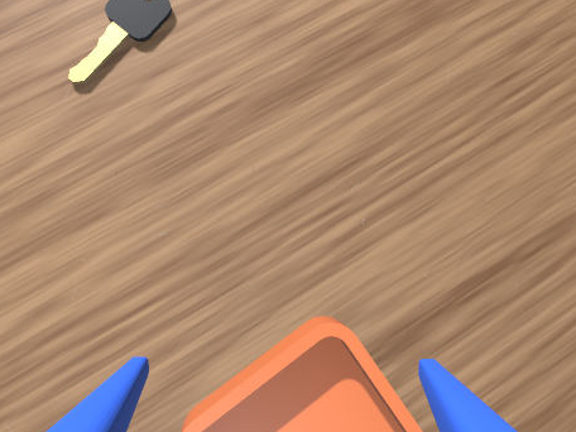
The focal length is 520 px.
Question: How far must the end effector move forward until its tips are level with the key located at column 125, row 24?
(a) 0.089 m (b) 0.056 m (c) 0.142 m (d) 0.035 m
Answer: a

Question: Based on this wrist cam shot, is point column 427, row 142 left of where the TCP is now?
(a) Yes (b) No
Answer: b

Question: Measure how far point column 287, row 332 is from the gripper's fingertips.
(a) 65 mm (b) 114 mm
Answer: a

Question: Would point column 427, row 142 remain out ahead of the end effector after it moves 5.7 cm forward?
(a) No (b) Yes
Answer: b

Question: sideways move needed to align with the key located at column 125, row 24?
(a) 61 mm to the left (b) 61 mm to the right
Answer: a

